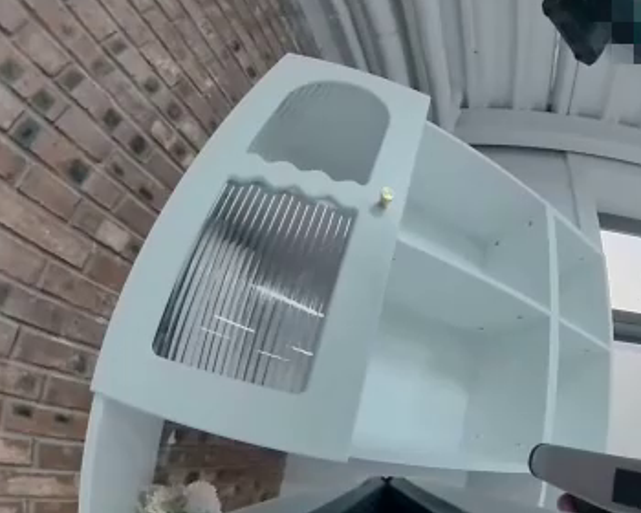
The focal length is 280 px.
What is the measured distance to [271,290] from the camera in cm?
34.3

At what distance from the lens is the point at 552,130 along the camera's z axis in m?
1.08

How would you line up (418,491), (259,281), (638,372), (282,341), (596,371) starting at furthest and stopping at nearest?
(638,372) > (596,371) > (259,281) > (282,341) > (418,491)

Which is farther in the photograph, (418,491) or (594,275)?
(594,275)

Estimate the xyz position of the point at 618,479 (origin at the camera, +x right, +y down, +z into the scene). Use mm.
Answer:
(141, 99, 53)

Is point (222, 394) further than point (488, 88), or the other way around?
point (488, 88)

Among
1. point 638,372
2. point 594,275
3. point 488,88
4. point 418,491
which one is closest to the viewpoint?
point 418,491

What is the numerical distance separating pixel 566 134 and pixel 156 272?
1.66 metres

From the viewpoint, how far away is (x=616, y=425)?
2.000 feet

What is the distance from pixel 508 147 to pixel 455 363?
4.229 ft

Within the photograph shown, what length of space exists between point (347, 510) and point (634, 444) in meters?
1.59

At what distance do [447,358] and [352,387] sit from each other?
0.43 meters

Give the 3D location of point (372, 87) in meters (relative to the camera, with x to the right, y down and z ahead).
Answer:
(0.087, -0.342, 0.538)

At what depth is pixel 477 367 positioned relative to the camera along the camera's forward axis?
0.58 metres

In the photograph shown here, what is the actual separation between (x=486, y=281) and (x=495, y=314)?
0.14 m

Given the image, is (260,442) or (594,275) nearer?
(260,442)

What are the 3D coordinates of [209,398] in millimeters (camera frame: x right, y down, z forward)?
(-124, 141, 268)

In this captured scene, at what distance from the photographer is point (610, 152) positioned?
941 millimetres

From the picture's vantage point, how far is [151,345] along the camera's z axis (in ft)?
0.94

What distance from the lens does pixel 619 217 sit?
3.503 feet

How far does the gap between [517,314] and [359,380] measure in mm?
414

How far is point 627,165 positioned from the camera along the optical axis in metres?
0.93

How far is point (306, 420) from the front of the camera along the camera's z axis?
0.852 ft
